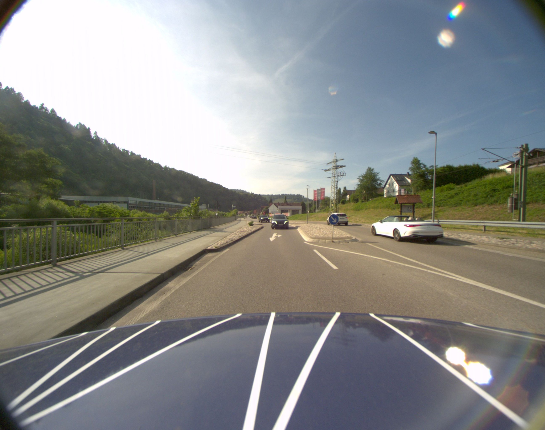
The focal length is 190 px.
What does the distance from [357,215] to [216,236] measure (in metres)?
26.5

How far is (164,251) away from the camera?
26.0 feet

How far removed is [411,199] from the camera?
20931mm

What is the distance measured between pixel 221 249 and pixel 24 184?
262ft

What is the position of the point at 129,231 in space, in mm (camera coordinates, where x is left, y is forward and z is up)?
(5873, 7814, -566)

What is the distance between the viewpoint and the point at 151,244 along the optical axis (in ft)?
31.1

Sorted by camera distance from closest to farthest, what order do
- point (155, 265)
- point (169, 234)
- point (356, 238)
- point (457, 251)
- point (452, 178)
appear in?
point (155, 265) → point (457, 251) → point (169, 234) → point (356, 238) → point (452, 178)

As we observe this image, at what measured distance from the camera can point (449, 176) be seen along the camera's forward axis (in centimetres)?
5038

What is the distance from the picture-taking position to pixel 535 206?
68.2ft

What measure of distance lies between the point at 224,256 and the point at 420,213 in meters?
41.5

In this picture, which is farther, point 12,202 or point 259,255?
point 12,202

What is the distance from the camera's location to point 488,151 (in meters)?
18.3

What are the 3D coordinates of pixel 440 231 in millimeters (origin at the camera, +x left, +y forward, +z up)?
(-6953, 7960, -609)

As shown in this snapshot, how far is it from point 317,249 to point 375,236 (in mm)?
5914

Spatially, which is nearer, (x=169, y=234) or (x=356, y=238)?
(x=169, y=234)

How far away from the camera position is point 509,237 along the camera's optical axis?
1057 cm

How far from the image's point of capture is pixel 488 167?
168ft

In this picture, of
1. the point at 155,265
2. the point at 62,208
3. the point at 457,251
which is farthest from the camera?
the point at 62,208

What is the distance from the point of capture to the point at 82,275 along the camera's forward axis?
470 centimetres

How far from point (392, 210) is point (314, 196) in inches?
791

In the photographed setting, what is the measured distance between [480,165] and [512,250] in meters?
65.1

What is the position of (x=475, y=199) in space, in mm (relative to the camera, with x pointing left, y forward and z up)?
(-30093, 28493, 2681)
